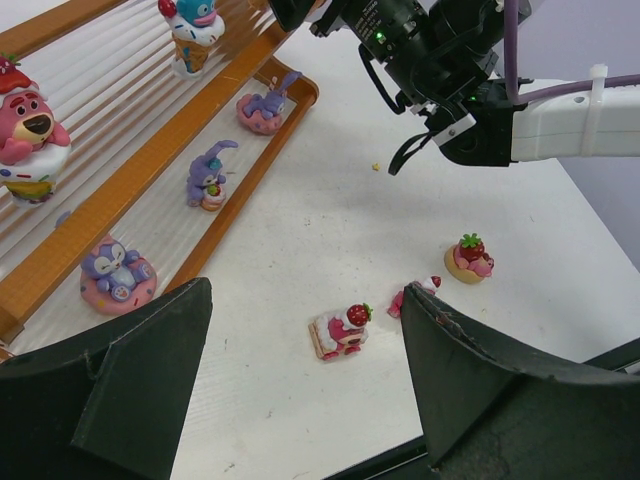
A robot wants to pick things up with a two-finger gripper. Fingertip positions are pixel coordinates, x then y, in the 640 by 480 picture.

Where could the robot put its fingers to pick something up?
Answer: [[335, 292], [354, 366]]

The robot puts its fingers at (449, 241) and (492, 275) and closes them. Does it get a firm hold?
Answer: Yes

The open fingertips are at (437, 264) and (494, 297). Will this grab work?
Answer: No

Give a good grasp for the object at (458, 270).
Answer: [[445, 244], [495, 274]]

